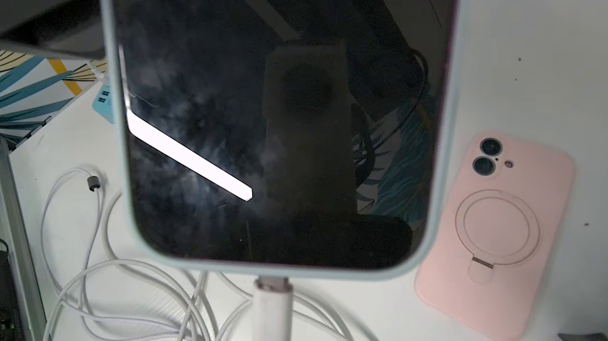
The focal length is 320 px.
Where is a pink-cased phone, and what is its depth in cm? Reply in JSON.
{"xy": [479, 274], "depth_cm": 25.1}
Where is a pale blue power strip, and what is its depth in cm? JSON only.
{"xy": [101, 101], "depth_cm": 41.5}
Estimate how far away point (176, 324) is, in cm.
31.6
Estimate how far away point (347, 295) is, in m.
0.28
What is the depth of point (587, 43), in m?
0.30
